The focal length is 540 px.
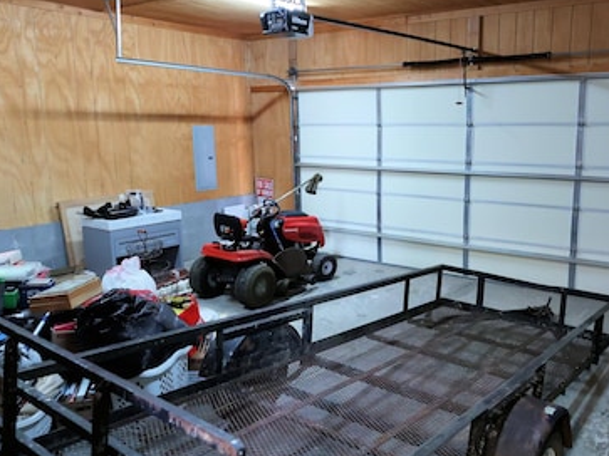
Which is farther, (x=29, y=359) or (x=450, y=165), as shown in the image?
(x=450, y=165)

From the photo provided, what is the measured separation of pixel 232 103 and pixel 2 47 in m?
3.01

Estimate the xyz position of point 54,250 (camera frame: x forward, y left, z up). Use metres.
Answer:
(6.30, 2.72, -0.24)

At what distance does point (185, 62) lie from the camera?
7450mm

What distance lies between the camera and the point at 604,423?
3.07m

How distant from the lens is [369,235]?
7.29m

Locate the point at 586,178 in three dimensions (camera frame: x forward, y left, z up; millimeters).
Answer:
(5336, -2984, 524)

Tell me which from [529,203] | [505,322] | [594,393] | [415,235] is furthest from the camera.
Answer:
[415,235]

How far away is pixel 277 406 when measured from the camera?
2757 millimetres

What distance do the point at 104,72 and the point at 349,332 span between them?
4.75 metres

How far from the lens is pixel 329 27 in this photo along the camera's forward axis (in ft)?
23.3

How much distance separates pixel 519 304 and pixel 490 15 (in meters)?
3.22

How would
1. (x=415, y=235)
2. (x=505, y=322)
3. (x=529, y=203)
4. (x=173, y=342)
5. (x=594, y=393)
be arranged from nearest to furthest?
(x=173, y=342), (x=594, y=393), (x=505, y=322), (x=529, y=203), (x=415, y=235)

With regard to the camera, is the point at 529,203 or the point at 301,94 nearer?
the point at 529,203

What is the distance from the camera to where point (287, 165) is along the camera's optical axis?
8049mm

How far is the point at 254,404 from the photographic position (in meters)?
2.76

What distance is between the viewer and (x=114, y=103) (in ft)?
22.0

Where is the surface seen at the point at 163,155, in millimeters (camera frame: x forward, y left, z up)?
(7282, 1812, 967)

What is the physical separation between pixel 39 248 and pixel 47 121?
4.55ft

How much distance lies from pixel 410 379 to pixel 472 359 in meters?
0.63

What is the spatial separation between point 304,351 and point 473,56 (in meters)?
4.27

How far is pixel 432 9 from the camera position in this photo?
602cm

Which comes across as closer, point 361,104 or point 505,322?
point 505,322
